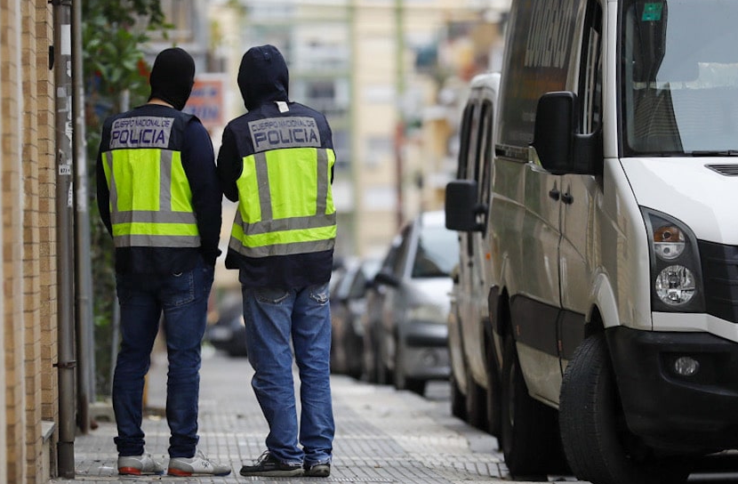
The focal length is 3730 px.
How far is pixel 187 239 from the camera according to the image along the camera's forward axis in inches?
653

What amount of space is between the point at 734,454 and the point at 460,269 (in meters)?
6.34

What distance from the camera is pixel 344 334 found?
172ft

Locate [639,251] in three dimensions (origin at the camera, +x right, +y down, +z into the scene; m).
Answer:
(1.13, 0.04, 15.50)

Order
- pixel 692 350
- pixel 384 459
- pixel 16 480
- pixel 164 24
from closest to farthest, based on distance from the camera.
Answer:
pixel 16 480 < pixel 692 350 < pixel 384 459 < pixel 164 24

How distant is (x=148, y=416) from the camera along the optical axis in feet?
86.6

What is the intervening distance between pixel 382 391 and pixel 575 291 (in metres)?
19.0

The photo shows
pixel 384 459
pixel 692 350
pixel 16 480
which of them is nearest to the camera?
pixel 16 480

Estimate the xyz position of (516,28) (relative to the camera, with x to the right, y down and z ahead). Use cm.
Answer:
(84, -121, 2121)

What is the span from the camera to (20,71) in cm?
1370

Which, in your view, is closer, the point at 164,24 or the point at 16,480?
the point at 16,480

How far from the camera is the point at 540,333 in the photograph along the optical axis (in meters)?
19.0

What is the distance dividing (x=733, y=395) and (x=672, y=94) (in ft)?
6.40

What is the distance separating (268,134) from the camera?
16.8m

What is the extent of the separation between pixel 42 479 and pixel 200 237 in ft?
5.98

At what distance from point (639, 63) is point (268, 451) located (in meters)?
2.46

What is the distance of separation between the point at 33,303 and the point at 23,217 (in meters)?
0.36

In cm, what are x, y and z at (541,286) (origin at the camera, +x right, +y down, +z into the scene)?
(87, 23, 1881)

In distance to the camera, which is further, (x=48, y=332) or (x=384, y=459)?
(x=384, y=459)

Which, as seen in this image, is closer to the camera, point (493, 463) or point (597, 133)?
point (597, 133)

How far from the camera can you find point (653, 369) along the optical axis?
51.2 ft

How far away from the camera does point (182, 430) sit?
55.5 feet

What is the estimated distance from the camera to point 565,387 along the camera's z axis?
54.9ft
